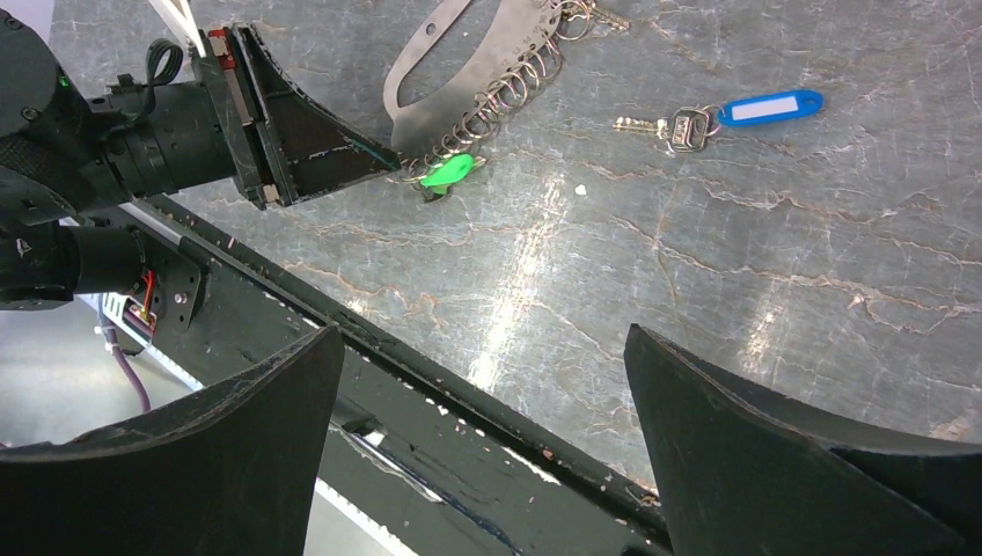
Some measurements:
1. Would the gripper fingertips undershoot the blue tag at [769, 107] given a forward move of 0.3 m?
no
2. For the silver key at [649, 123] to end up at the black base rail at [463, 383], does it shift right or left?
left
3. Which way does the blue tag at [769, 107] need to move, left or right, to be horizontally centred in the photo?
left
4. To get to the black base rail at [463, 383], does the silver key at [649, 123] need to travel up or down in the frame?
down
5. On the screen, to get to the black base rail at [463, 383], which vertical direction does the blue tag at [769, 107] need to take?
down
